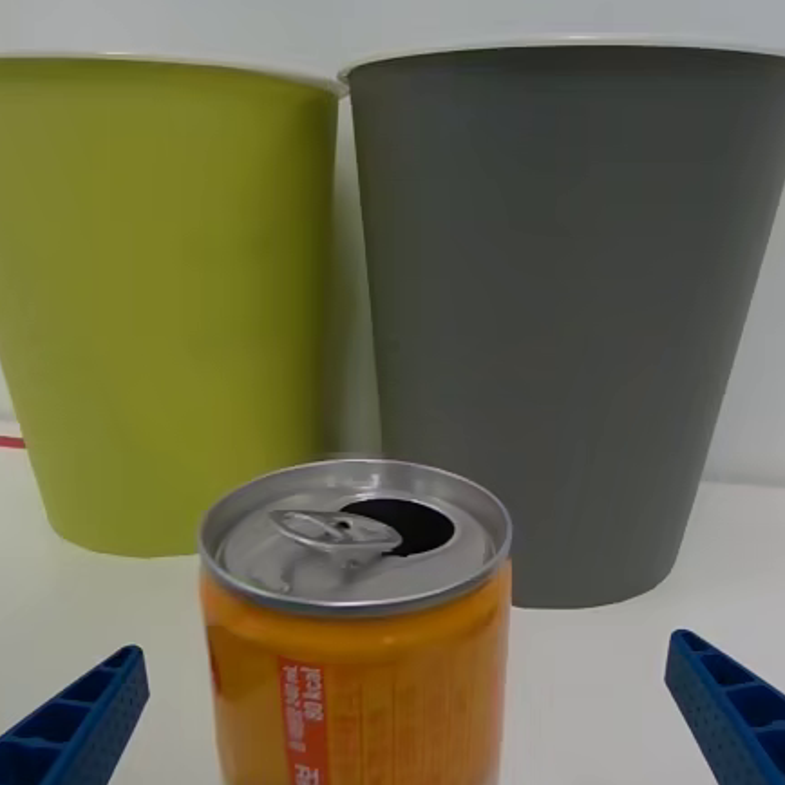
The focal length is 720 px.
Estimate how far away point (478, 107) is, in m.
0.242
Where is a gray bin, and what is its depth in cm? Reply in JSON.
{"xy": [572, 284], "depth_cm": 26.3}
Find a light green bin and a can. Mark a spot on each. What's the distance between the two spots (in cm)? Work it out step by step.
Light green bin: at (152, 290), depth ≈ 31.1 cm
Can: at (357, 659), depth ≈ 9.6 cm
Offset across the image ≈ 14.4 cm
Depth offset = 31.1 - 9.6 = 21.5 cm
Straight-line distance = √(offset across the image² + depth offset²) = √(14.4² + 21.5²) = 25.9 cm
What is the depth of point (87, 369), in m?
0.325
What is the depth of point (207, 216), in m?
0.305
